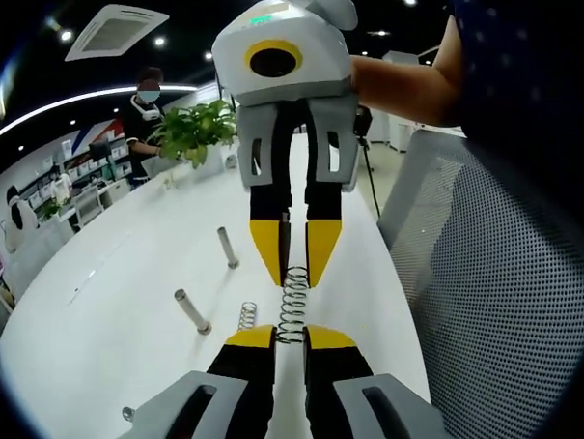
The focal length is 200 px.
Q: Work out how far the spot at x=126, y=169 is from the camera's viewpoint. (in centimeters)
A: Estimated at 308.0cm.
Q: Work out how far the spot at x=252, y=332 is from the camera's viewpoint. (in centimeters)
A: Estimated at 9.3cm.
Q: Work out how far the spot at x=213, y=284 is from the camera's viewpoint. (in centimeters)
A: Estimated at 23.7cm.
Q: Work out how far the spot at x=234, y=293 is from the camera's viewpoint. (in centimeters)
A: Estimated at 22.2cm.
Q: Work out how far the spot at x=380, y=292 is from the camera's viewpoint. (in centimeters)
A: Estimated at 19.7cm.
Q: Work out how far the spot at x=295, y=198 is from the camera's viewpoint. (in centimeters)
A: Estimated at 44.6cm.
